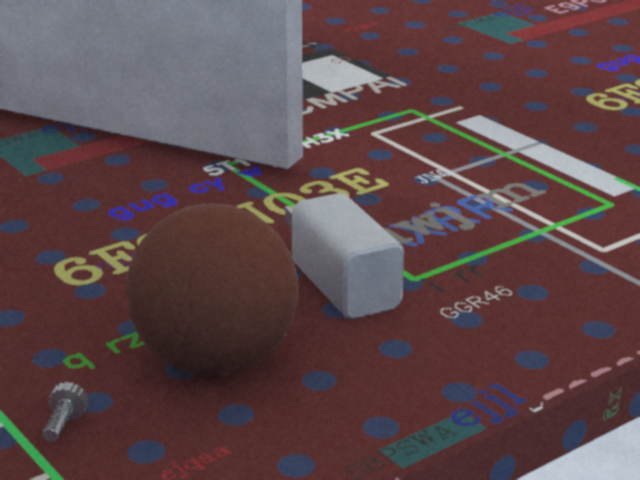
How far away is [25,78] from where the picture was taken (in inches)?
24.64

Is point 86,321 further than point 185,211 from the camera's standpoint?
Yes

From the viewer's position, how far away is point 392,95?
2.205 ft

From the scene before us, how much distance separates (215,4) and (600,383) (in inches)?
9.13

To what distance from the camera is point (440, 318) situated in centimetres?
47.9

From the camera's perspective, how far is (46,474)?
39.9 centimetres

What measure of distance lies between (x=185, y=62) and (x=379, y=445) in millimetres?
233

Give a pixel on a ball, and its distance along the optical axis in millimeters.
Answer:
(212, 289), 412 millimeters

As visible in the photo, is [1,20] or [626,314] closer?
[626,314]

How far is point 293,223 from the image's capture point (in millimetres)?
502

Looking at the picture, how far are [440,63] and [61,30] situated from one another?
0.212 metres

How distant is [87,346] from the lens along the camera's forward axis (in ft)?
1.518

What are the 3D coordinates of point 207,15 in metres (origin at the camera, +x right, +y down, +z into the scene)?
(-0.048, -0.095, 0.565)

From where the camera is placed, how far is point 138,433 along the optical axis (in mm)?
417

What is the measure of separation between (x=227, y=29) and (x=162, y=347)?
18.6 centimetres

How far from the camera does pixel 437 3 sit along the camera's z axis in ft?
2.644

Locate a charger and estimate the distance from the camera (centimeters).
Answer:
(346, 255), 46.6 centimeters

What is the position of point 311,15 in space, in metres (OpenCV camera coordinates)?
(-0.005, -0.132, 0.785)

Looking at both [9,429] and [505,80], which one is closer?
[9,429]
